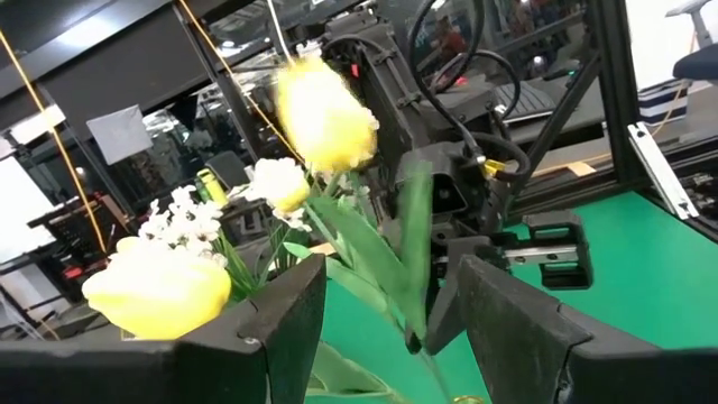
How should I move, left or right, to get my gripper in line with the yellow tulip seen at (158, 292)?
left
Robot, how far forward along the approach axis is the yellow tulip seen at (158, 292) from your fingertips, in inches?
0.4
